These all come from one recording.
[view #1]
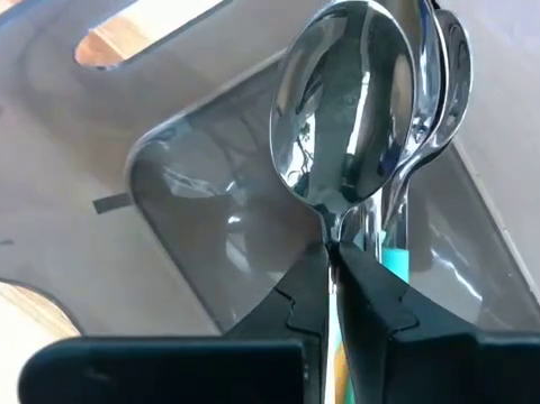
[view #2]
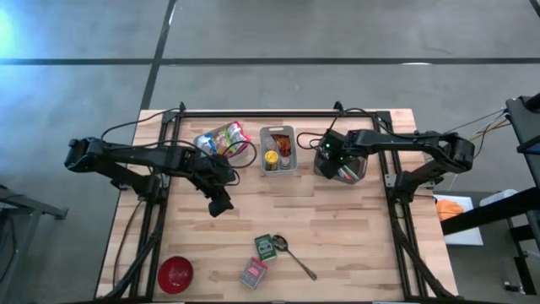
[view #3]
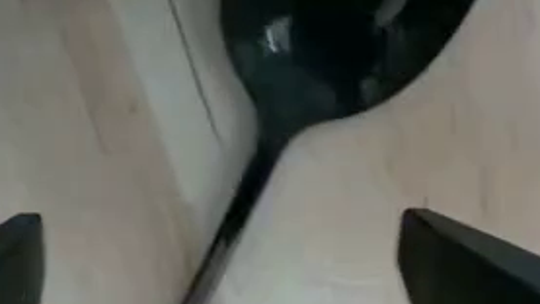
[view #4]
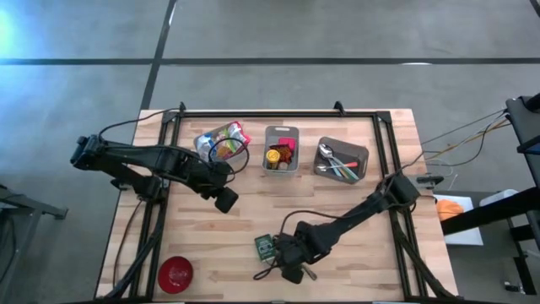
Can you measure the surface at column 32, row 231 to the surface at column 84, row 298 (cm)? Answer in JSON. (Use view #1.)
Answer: {"result_cm": 3.4}
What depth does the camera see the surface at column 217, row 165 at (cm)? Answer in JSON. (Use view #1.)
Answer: {"result_cm": 14.9}
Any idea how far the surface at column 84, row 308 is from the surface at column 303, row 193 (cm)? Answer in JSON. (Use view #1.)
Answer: {"result_cm": 11.3}
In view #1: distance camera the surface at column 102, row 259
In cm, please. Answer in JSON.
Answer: {"result_cm": 15.6}
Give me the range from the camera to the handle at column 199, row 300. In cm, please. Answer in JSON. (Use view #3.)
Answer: {"result_cm": 13.7}
